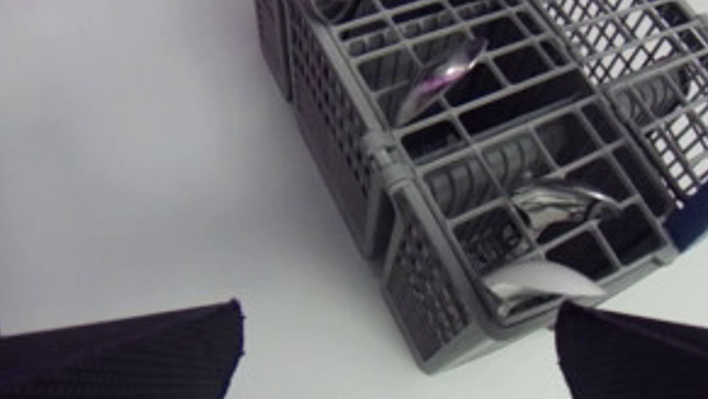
point <178, 268> further from lens than point <212, 329>
Yes or no? Yes
What's the camera depth reading for point <414, 57> (centimetres)? Reply in plain English. I'd say 16.9 centimeters.
Give the depth of point <426, 276> relative to the camera. Give it in centimetres. Reply in plain English. Estimated at 17.6 centimeters.
How far off is point <392, 373> from whoever took this picture (centimetres)? Reply in plain English. 24.3 centimeters.
What's the camera depth reading for point <69, 273> (centimetres)? Reply in plain English. The camera is 25.5 centimeters from point <69, 273>.
depth from camera for point <463, 10>
Give it in centimetres. Reply in plain English. 17.9 centimeters, roughly.
Kindly provide the distance between point <414, 57> and point <426, 276>. Give it in centimetres. Reply in plain English. roughly 7.0 centimeters
